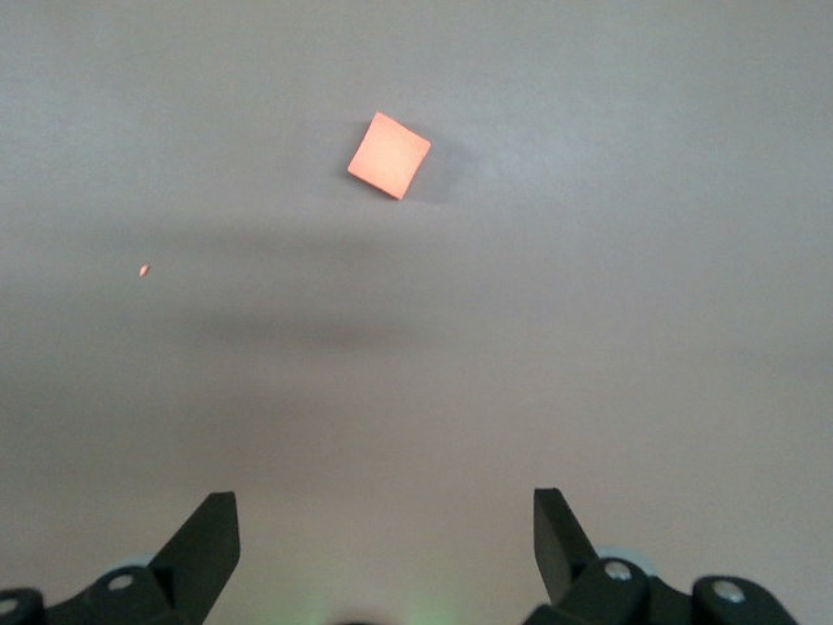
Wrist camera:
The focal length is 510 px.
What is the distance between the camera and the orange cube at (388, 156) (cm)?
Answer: The orange cube at (388, 156) sits about 50.1 cm away.
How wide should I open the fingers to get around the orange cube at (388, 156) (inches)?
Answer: I'd say 2.4 in.
